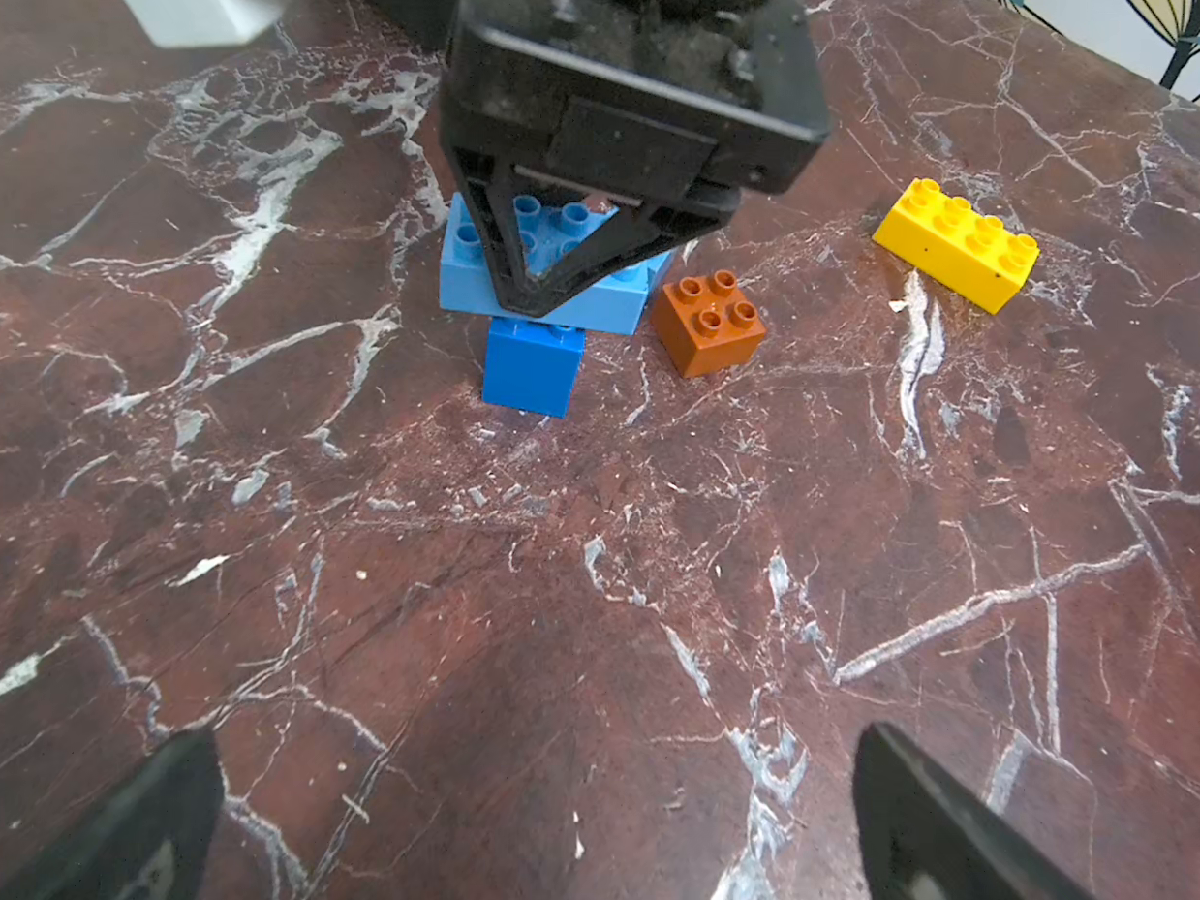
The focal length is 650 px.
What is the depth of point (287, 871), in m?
0.16
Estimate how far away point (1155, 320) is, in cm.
32.0
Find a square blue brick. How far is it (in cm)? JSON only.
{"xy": [534, 366], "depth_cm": 22.3}
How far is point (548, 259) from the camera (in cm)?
20.5
